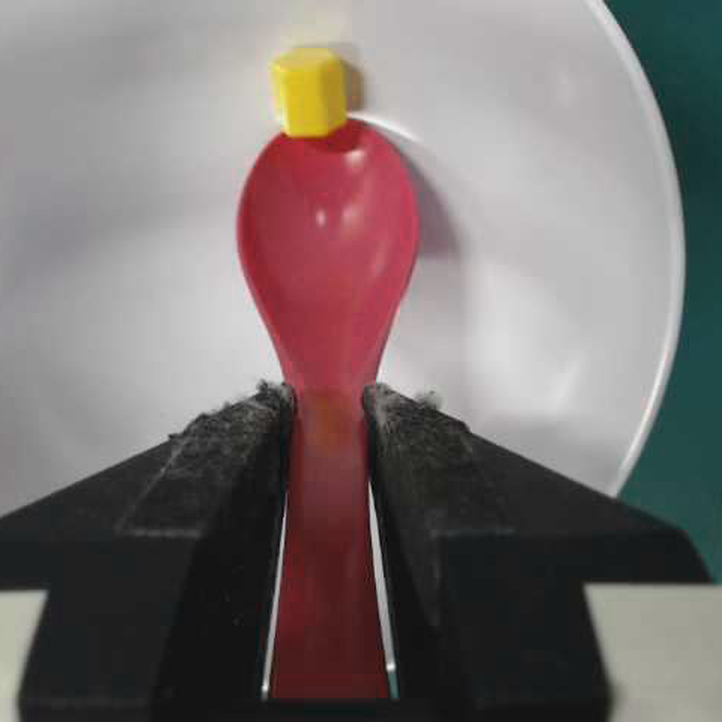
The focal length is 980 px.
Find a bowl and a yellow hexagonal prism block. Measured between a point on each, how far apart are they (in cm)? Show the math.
Bowl: at (68, 226), depth ≈ 22.0 cm
Yellow hexagonal prism block: at (309, 91), depth ≈ 19.7 cm
Difference in the image plane ≈ 6.0 cm
Depth difference = 22.0 - 19.7 = 2.3 cm
Distance = sqrt(difference in the image plane^2 + depth difference^2) = sqrt(6.0^2 + 2.3^2) = 6.4 cm
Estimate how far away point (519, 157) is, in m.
0.198
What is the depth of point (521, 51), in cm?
18.5
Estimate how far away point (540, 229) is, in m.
0.199
